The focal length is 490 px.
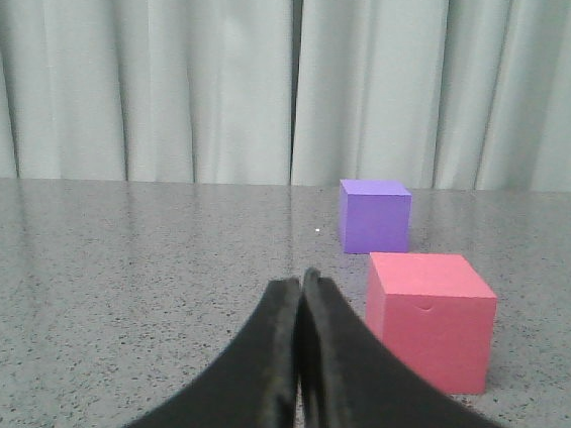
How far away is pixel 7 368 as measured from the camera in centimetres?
30.6

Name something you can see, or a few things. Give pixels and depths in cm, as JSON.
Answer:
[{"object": "purple block", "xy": [375, 216], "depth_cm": 47.0}, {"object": "pink-red block", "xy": [431, 319], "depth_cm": 27.0}]

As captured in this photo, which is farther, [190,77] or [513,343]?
[190,77]

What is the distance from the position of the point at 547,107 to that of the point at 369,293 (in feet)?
1.766

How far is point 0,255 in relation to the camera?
47.5cm

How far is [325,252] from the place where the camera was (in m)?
0.485

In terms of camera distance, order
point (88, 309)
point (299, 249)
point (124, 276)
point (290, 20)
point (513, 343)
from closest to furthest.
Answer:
point (513, 343), point (88, 309), point (124, 276), point (299, 249), point (290, 20)

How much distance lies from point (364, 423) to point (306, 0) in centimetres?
67.5

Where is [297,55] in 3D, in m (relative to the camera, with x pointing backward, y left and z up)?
(-0.706, -0.017, 0.229)

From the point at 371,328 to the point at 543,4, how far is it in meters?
0.572

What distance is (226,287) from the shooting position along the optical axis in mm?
413

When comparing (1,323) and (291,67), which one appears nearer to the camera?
(1,323)

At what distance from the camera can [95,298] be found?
39.4 centimetres

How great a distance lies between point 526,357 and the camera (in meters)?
0.320

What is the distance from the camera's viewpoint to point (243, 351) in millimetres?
84

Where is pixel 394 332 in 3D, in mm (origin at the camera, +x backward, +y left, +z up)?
(-275, -60, -65)

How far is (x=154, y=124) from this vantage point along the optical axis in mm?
709

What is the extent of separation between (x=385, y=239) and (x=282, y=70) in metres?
0.327
